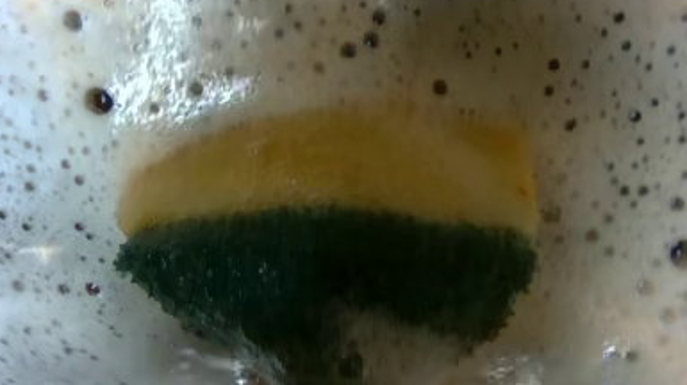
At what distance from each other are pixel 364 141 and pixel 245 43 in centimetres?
2.0

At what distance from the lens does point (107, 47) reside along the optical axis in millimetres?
77

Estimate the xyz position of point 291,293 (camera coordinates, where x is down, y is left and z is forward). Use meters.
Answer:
(0.012, 0.006, 0.071)

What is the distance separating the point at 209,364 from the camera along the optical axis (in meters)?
0.090

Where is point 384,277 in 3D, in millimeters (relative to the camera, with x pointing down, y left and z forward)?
(10, -5, 71)

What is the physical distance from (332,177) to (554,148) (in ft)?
0.100

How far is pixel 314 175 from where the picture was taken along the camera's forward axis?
73mm

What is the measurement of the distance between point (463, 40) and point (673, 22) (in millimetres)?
27

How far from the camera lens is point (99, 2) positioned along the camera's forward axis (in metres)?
0.076

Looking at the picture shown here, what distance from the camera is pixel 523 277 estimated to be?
7.8 cm

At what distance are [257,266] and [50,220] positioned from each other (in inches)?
1.40

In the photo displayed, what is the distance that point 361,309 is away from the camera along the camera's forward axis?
72mm

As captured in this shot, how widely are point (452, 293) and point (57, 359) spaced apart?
0.064 m

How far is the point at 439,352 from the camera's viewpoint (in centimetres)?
7.6

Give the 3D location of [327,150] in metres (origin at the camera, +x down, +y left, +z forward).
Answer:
(-0.005, 0.002, 0.074)

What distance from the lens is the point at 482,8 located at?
74 mm

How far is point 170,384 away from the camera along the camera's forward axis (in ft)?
0.302

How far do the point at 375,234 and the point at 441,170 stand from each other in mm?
12
